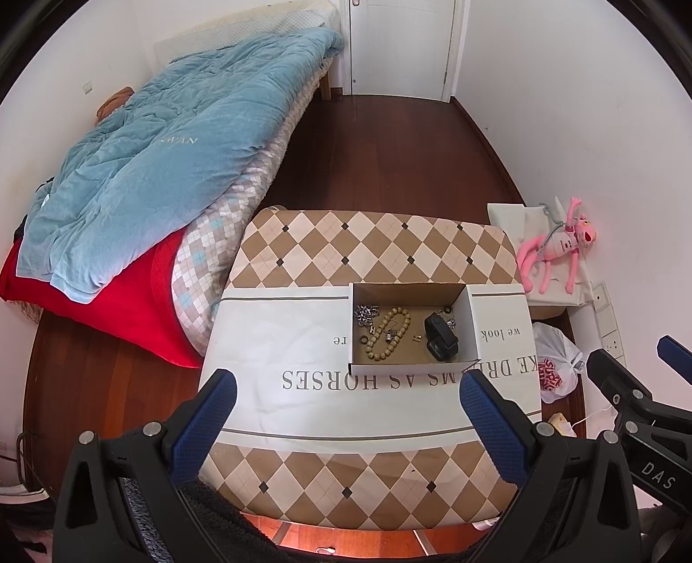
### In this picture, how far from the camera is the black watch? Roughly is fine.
about 366mm

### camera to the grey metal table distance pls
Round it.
I don't see a grey metal table.

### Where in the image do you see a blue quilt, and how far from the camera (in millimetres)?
(167, 145), 450mm

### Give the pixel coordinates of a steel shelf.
The camera can't see the steel shelf from here.

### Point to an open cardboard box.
(460, 320)

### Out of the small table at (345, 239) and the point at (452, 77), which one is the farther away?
the point at (452, 77)

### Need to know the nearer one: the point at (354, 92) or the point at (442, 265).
the point at (442, 265)

